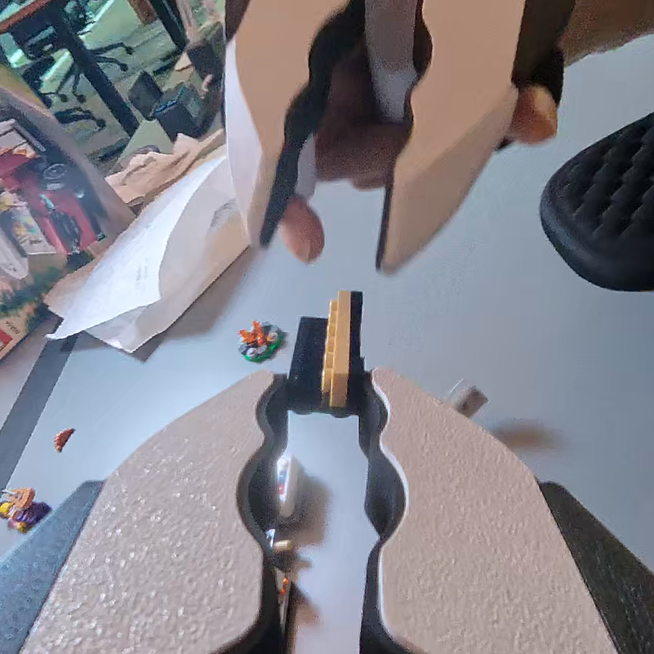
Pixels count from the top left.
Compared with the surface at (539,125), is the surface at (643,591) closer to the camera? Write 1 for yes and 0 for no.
1

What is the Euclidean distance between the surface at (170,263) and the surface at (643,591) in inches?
18.3

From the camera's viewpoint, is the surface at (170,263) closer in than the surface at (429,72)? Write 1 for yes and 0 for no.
0

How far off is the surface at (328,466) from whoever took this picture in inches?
13.3

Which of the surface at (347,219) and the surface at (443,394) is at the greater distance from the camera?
surface at (347,219)

